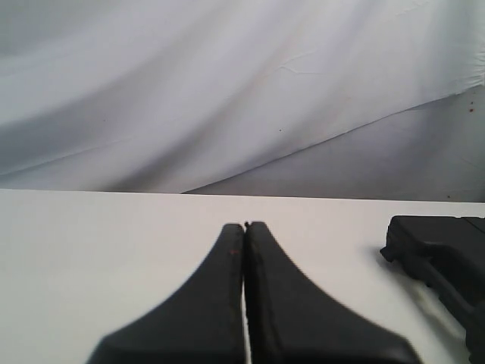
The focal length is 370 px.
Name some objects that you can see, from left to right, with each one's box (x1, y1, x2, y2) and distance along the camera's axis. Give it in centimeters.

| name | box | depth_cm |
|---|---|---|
| white curtain | [0, 0, 485, 193] | 85.2 |
| black plastic object | [381, 216, 485, 364] | 47.1 |

